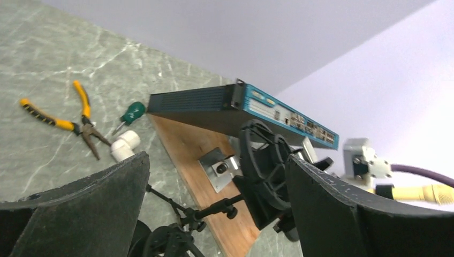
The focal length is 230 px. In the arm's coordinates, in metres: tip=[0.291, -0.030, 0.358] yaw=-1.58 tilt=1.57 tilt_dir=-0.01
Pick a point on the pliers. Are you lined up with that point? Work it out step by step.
Pliers: at (85, 129)
Where the gripper would land if it went straight down: (64, 244)
Gap right in the image ≈ -0.045 m, ignoring height (the point only appears right of the landing spot because of the viewpoint)
Gap up in the image ≈ 0.186 m
Image right, in the arm's axes = (cos(yaw), sin(yaw)) = (cos(-1.58), sin(-1.58)) = (-0.009, -1.000)
Image up, in the arm's axes = (-sin(yaw), cos(yaw)) = (1.000, -0.009)
Move = gap right · image right + gap up · image up = -0.045 · (-0.009, -1.000) + 0.186 · (1.000, -0.009) = (0.186, 0.043) m
Goal = tip + move = (0.291, -0.030) + (0.186, 0.043) = (0.477, 0.013) m
Distance to move = √(0.186² + 0.043²) = 0.191 m
Lined up (within 0.02 m)? 0.191 ≥ 0.02, so no
